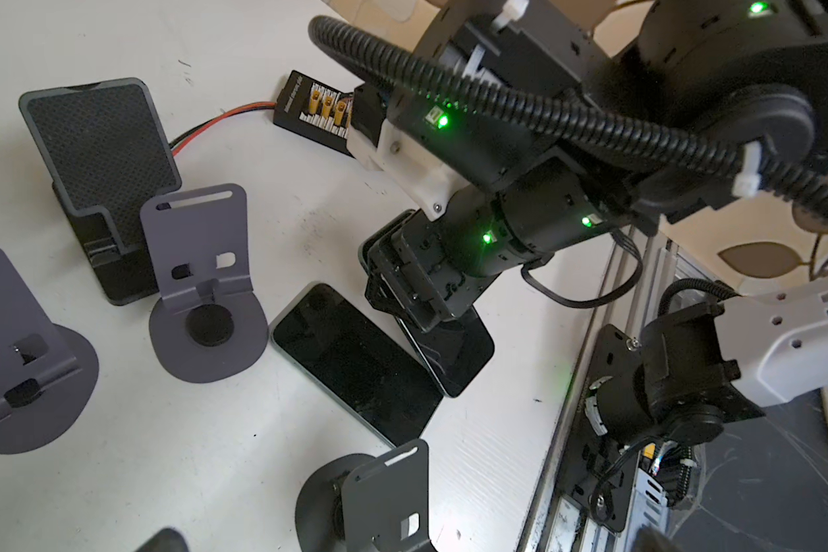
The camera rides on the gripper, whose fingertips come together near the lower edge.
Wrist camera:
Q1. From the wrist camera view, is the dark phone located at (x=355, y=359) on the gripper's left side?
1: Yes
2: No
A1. 1

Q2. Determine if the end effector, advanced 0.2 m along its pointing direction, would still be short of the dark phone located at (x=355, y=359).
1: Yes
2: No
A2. 1

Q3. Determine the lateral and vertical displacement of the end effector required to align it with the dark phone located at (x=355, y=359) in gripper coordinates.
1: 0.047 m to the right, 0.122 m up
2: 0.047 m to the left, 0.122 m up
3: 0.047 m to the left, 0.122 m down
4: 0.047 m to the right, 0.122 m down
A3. 3

